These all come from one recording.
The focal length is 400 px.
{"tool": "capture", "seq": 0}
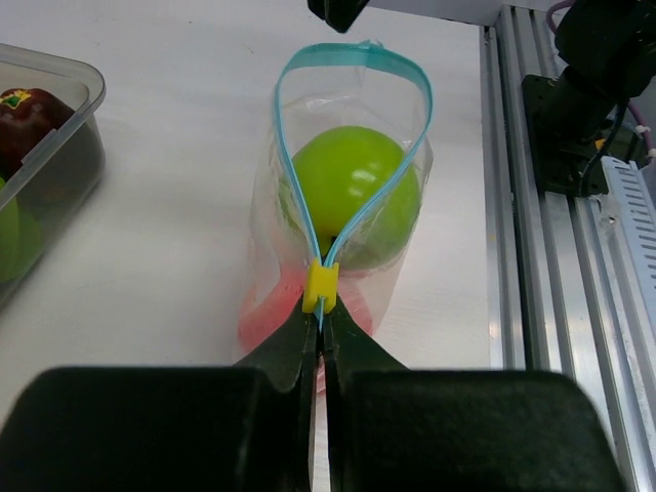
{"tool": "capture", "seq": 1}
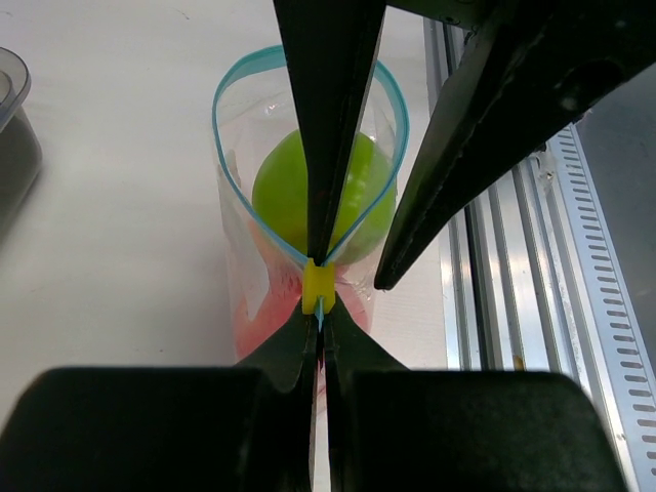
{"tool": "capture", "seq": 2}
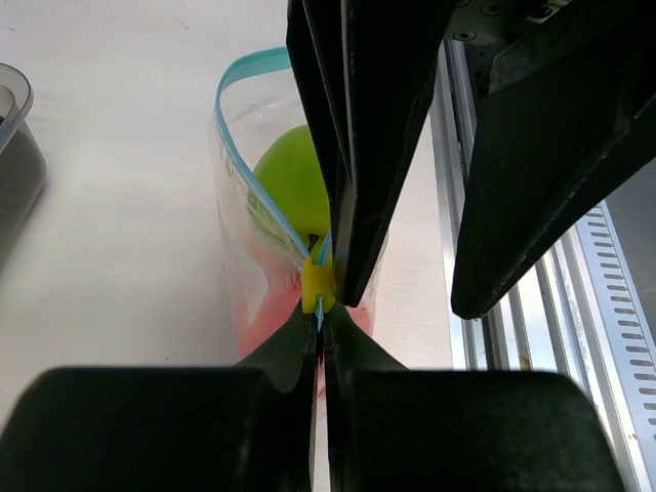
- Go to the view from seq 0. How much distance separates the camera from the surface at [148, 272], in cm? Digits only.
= 31.7
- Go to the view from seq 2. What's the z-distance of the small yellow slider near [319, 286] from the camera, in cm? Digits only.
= 11.5
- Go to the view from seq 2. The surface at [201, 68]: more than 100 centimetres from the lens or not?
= No
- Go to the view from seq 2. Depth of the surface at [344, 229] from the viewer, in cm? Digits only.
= 9.8
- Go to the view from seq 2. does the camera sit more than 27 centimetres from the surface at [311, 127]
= No
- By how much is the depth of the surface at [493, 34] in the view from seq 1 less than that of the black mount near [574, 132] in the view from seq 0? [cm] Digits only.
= 34.5
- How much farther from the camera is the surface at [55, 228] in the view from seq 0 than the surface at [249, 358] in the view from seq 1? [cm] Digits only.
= 23.5
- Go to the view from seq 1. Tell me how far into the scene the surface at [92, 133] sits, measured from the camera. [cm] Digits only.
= 37.4
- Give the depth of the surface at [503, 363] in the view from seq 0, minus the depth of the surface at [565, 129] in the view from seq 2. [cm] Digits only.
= 22.0
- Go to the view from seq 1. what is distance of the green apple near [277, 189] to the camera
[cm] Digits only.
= 20.7
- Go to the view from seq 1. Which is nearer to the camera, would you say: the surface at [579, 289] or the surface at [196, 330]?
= surface at [196, 330]
